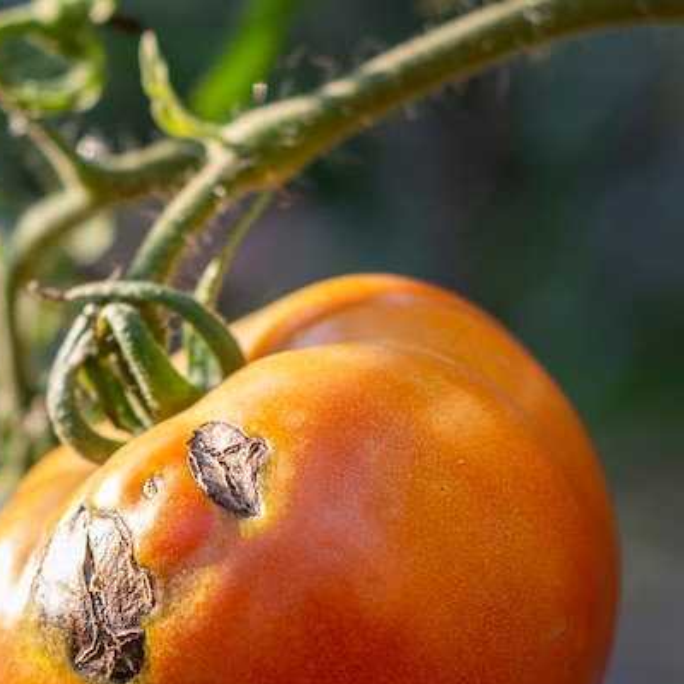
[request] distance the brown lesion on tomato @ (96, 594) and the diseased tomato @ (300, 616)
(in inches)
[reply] 0.9 in.
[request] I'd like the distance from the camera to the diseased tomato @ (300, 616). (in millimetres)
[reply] 238 mm.
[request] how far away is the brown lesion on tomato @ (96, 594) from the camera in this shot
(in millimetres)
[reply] 243 mm.
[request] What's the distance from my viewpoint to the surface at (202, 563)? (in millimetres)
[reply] 239 mm.
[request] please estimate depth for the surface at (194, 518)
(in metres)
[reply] 0.240 m.
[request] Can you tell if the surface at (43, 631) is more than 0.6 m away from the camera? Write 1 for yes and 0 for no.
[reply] 0
